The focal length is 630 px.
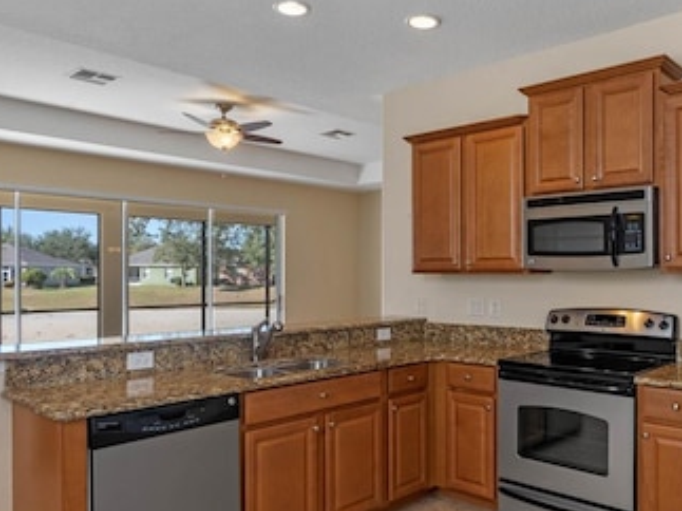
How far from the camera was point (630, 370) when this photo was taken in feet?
9.67

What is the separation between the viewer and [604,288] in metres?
3.54

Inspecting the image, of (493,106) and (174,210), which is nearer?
(493,106)

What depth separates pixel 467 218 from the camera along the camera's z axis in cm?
393

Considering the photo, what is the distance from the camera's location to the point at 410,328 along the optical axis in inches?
174

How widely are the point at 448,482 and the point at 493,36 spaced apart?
2.64 meters

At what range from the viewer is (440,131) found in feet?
13.3

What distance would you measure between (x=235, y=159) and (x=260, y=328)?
502 centimetres

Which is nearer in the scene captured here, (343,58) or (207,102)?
(343,58)

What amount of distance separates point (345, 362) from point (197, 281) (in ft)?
18.4

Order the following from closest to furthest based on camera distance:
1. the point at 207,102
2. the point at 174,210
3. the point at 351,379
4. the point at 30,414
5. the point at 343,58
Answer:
the point at 30,414 → the point at 351,379 → the point at 343,58 → the point at 207,102 → the point at 174,210

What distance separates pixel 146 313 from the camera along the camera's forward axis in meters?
8.23

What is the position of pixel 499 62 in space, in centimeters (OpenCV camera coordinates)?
(106, -128, 410)

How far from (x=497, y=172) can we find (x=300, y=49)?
1434 mm

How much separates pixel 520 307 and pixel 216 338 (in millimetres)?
1914

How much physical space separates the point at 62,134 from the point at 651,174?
5.60 meters

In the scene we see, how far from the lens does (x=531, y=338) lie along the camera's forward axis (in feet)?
12.7

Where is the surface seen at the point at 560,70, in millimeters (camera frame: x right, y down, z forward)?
(1363, -1136, 3770)

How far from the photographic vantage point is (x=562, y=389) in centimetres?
303

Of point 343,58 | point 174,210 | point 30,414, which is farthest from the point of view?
point 174,210

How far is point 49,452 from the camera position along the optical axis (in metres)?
2.38

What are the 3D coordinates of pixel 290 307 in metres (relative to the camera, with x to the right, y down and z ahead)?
(-0.73, 0.80, 9.66)

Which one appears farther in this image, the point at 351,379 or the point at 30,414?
the point at 351,379
